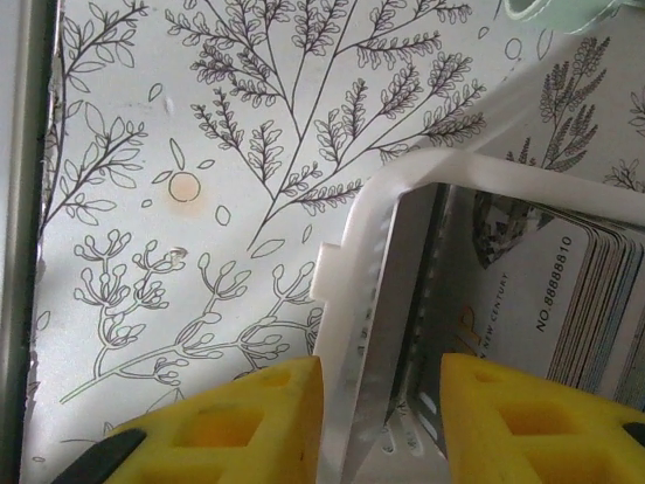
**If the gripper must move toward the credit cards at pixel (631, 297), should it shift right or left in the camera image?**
Right.

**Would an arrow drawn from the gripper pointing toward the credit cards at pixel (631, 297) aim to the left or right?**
Right.

